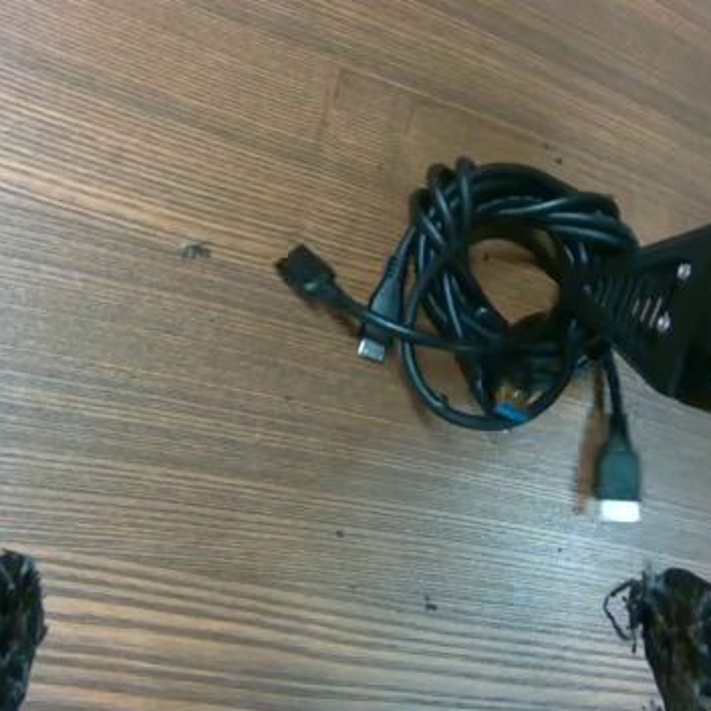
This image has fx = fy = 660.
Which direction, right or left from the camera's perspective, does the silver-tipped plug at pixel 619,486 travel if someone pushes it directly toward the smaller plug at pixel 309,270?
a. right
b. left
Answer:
b
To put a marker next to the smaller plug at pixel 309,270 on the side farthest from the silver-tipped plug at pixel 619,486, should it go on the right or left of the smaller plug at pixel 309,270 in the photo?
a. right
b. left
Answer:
b
